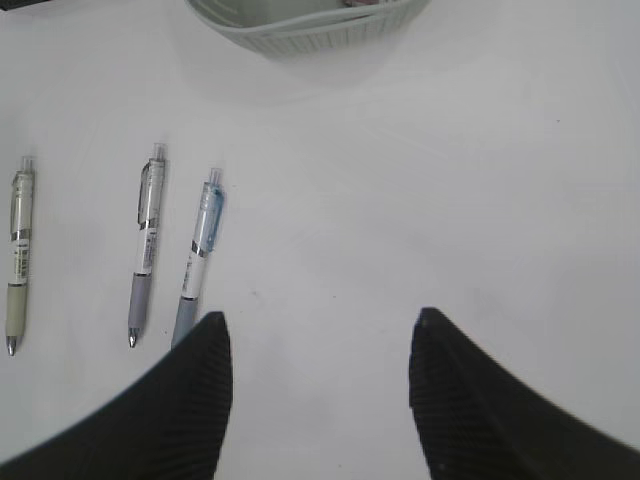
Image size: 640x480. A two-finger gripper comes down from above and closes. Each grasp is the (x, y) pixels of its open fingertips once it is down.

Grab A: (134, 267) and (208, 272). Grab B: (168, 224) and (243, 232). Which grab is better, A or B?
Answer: B

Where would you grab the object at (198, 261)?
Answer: [[177, 253], [221, 264]]

